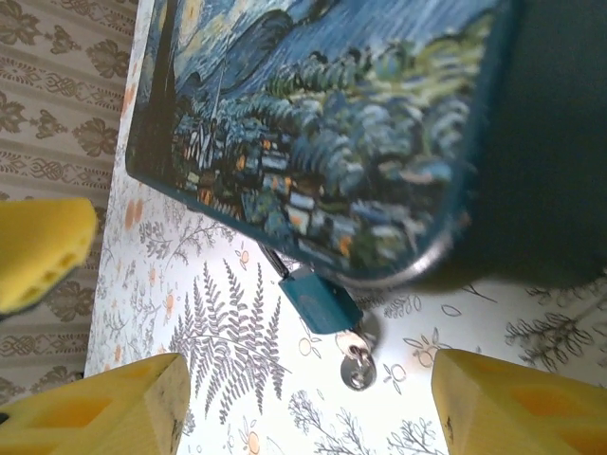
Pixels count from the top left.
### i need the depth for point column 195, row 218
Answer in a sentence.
It's 28.8 centimeters away.

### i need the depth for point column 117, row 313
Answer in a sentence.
It's 44.3 centimeters away.

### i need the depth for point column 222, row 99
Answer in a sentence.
It's 9.3 centimeters away.

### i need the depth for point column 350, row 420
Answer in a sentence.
It's 14.3 centimeters away.

